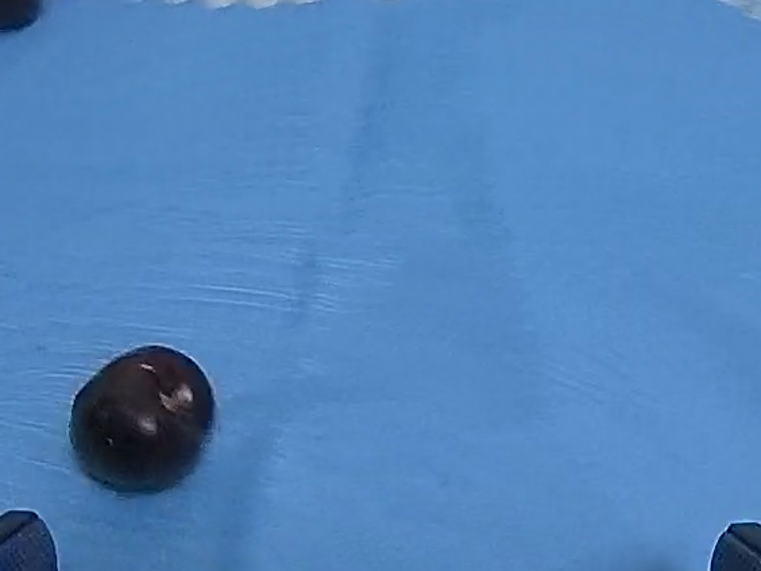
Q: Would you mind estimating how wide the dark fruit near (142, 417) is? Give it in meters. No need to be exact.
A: Approximately 0.03 m
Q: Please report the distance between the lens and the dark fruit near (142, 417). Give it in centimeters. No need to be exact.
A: Approximately 18 cm
